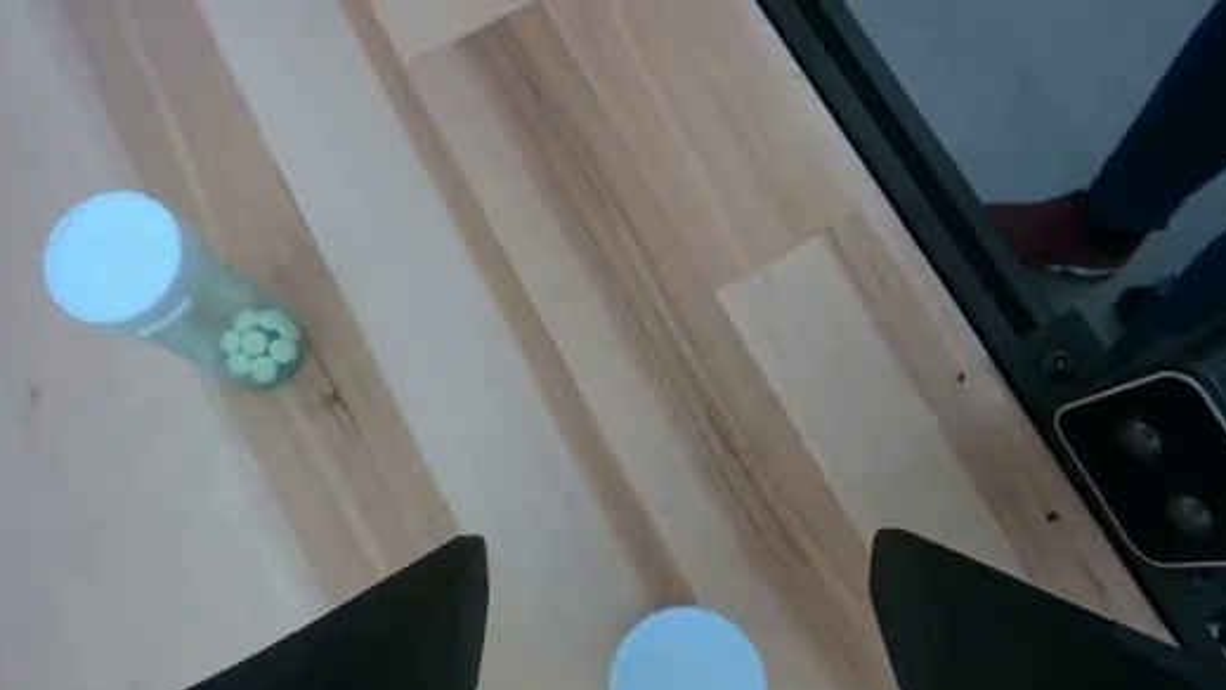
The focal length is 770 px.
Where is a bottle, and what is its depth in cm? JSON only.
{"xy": [138, 280], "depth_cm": 14.3}
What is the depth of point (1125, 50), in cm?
95.9
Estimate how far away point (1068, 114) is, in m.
0.94
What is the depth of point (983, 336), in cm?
20.0
